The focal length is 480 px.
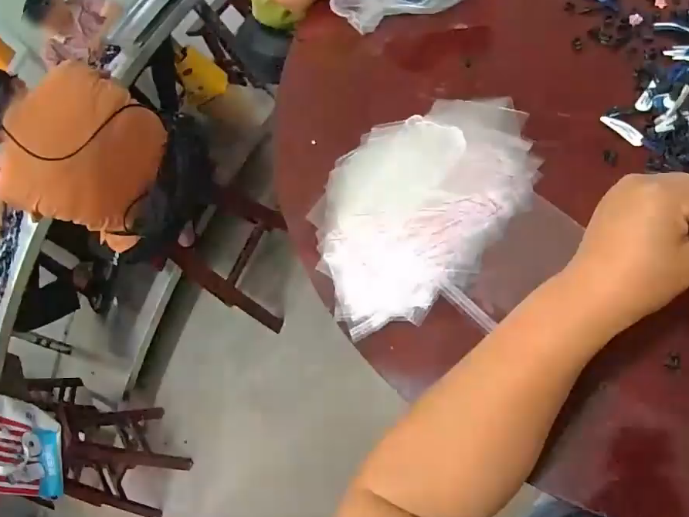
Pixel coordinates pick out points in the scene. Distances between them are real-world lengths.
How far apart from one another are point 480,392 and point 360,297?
173 millimetres

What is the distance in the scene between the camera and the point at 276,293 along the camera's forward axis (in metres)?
1.648

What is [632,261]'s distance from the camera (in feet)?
0.718

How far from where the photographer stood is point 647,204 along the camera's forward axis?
21.6 cm

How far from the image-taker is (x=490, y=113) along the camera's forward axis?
0.437m

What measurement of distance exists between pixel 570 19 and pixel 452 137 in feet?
0.674

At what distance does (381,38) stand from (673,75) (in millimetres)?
415

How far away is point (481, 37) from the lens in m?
0.509

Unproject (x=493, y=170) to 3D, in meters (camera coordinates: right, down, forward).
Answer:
(0.129, -0.080, 0.403)

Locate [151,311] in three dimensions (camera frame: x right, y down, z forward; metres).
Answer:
(-0.810, 0.181, 1.829)

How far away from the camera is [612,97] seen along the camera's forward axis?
1.235 ft

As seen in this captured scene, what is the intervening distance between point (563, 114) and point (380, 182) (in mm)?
184

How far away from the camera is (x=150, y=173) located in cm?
110.2

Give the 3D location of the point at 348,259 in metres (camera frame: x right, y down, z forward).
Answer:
(0.004, 0.001, 0.438)

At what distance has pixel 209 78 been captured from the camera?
2.271 m

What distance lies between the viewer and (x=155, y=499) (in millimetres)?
1650
